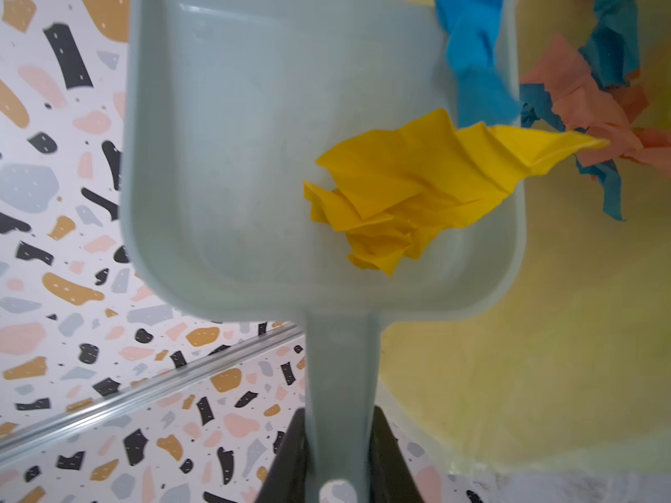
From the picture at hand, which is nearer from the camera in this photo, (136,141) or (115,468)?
(136,141)

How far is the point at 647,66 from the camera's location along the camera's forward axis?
0.16 metres

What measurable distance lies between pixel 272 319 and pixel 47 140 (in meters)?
0.42

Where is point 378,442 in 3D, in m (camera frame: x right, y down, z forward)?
(0.012, 0.048, 0.074)

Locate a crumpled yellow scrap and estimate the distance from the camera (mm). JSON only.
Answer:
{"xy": [412, 191], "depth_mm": 113}

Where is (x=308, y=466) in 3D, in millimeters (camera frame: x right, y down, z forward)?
(-7, 56, 77)

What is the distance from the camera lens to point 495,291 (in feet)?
0.29

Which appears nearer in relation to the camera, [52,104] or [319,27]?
[319,27]

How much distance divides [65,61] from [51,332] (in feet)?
1.19

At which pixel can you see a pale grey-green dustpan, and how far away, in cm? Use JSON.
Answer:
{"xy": [277, 143], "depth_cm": 11.0}

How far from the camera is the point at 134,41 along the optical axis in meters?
0.09

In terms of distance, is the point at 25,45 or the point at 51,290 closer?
the point at 25,45

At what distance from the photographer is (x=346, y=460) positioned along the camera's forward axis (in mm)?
77

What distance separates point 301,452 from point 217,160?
0.309 feet

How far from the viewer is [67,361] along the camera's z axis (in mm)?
466

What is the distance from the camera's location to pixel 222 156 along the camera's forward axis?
4.19 inches

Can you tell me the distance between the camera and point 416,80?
11.9 centimetres

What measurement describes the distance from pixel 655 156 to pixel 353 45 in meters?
0.19

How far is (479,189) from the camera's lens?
0.350 ft

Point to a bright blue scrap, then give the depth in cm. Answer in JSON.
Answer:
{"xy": [473, 65], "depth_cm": 11.7}
